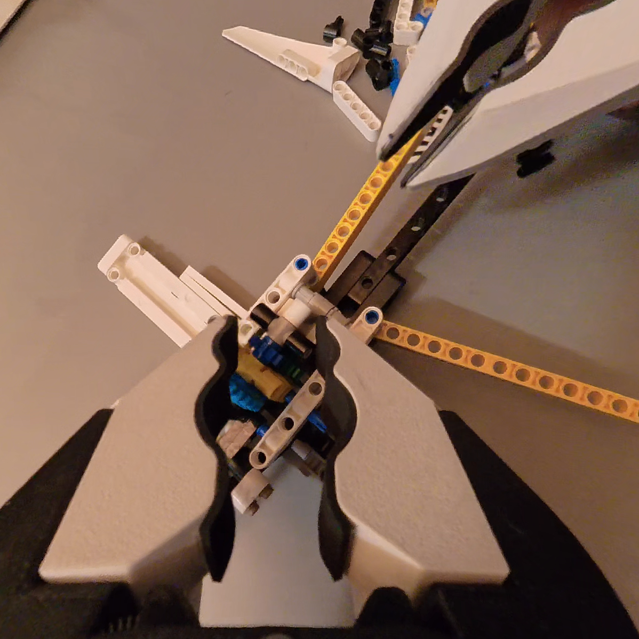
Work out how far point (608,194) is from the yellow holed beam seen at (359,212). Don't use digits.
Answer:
One hundred twenty-four millimetres
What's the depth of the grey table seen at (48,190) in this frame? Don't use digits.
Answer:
Two hundred forty-seven millimetres
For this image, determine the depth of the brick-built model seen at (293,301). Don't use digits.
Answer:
One hundred forty-nine millimetres
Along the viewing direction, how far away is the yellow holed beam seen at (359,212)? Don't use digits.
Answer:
One hundred eighty-three millimetres
